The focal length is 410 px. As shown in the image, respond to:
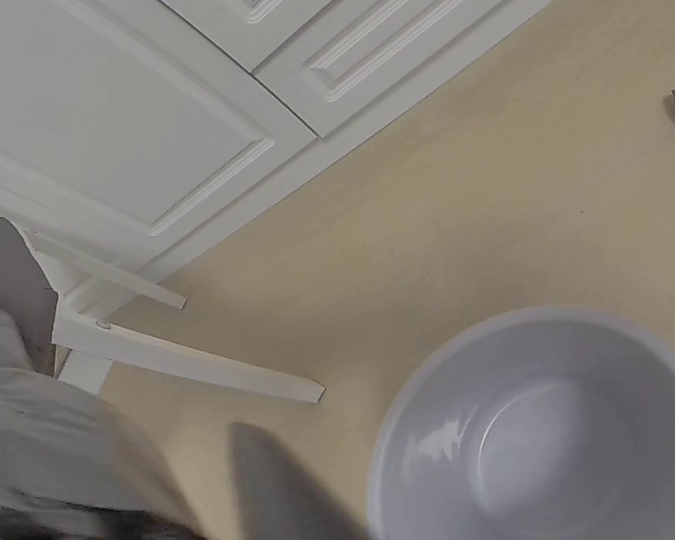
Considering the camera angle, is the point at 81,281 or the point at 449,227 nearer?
the point at 449,227

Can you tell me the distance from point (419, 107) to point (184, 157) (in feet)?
1.289

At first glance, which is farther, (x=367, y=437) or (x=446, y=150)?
(x=446, y=150)

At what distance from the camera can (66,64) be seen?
1.246 ft

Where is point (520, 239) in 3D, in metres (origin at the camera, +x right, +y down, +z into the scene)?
(0.235, -0.034, 0.539)

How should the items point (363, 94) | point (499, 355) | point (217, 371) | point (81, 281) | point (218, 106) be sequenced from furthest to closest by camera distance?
point (81, 281) → point (363, 94) → point (218, 106) → point (217, 371) → point (499, 355)

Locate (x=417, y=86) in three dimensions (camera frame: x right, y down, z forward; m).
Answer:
(0.140, -0.281, 0.638)

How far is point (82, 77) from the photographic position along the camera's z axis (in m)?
0.404

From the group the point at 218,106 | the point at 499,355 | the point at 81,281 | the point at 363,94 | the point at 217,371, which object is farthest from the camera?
the point at 81,281

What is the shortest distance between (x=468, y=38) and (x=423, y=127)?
15.2 cm

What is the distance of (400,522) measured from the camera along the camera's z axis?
0.303m

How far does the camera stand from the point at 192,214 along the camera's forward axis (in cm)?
69.9

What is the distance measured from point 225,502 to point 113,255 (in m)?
0.501

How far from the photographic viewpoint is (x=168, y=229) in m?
0.712

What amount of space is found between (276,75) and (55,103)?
30.6 centimetres

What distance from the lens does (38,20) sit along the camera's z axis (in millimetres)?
320

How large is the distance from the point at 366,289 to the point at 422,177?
18.6 centimetres

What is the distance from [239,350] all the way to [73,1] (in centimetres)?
59.1

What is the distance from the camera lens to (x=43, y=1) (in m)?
0.307

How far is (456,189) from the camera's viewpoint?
602mm

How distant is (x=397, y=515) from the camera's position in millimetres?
303

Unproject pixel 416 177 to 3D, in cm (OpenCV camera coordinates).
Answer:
(12.4, -13.5, 64.0)

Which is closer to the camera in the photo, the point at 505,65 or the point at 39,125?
the point at 39,125
